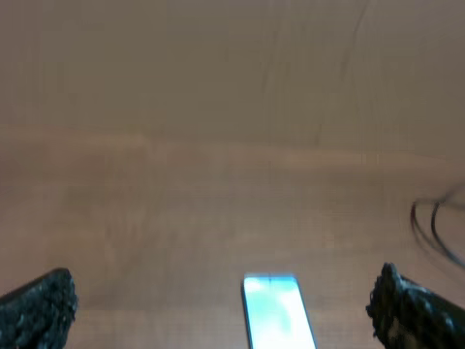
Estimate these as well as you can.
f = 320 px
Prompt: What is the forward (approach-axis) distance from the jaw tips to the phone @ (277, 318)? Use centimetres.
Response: 19 centimetres forward.

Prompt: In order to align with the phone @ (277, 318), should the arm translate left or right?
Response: The answer is right.

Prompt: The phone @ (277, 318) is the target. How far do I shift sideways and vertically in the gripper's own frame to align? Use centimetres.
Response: The gripper should go 6 centimetres right and 25 centimetres down.

